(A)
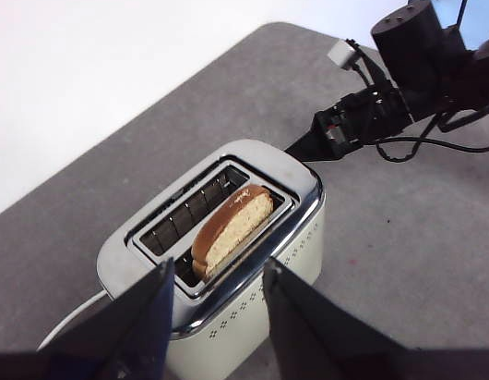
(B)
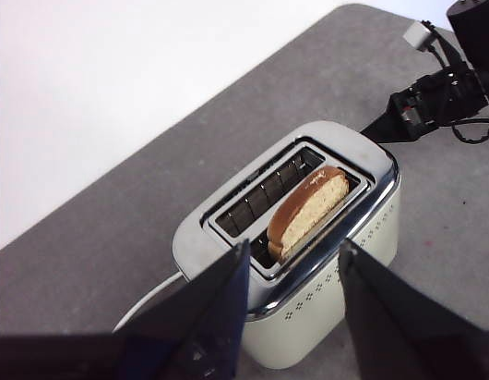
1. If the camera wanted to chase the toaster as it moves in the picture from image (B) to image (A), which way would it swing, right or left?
left
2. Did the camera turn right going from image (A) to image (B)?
no
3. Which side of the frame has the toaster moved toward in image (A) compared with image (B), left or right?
left
